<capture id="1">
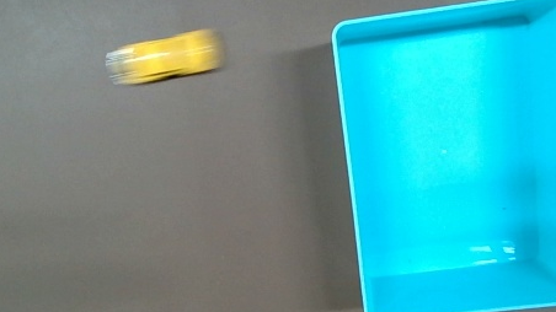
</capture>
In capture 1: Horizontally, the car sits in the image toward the left.
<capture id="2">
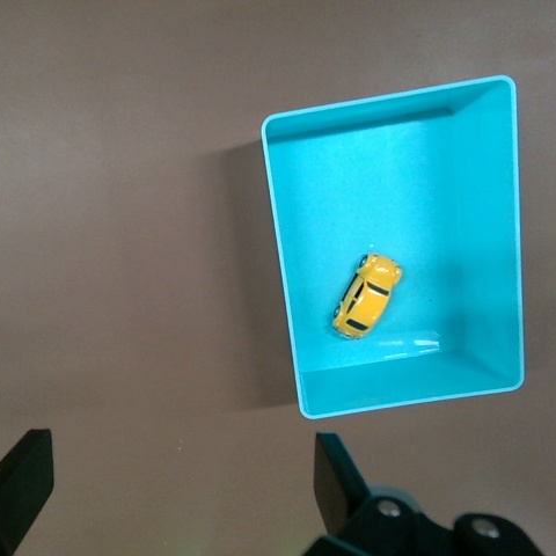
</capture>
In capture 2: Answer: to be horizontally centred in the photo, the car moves left.
